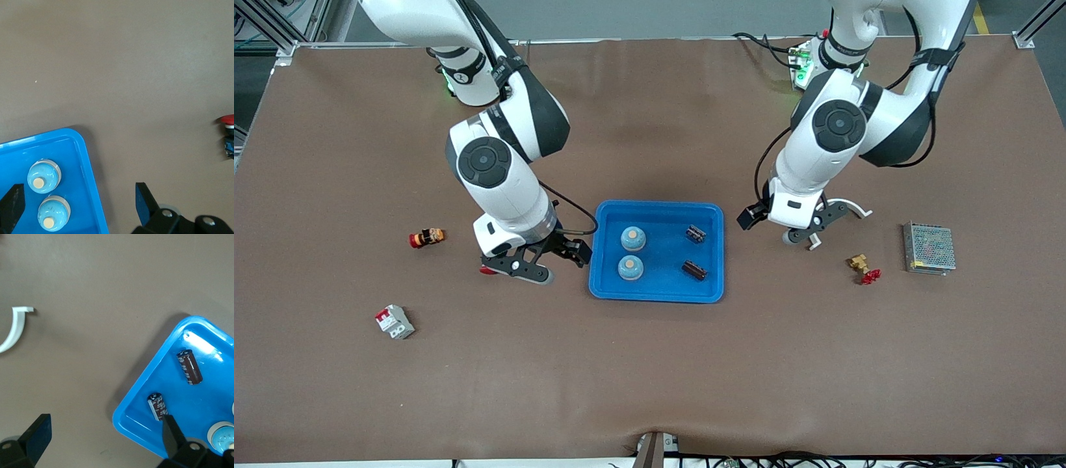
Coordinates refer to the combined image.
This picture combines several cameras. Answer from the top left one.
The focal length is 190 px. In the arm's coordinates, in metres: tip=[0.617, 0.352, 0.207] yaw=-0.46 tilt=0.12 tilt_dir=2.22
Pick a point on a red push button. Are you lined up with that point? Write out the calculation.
Red push button: pixel (233, 137)
Where the gripper would land: (97, 141)
Offset right in the picture: about 0.242 m
Offset up in the picture: about 0.013 m
Picture right, in the arm's axes = (cos(yaw), sin(yaw)) = (cos(-0.46), sin(-0.46)) = (0.896, -0.444)
Picture up, in the arm's axes = (-sin(yaw), cos(yaw)) = (0.444, 0.896)
Move = offset right * picture right + offset up * picture up = 0.242 * (0.896, -0.444) + 0.013 * (0.444, 0.896) = (0.223, -0.096) m
New position = tip + move = (0.617, 0.352) + (0.223, -0.096) = (0.840, 0.256) m
Length of the move = sqrt(0.223^2 + (-0.096)^2) = 0.243 m
Lined up (within 0.02 m)? 0.243 >= 0.02, so no
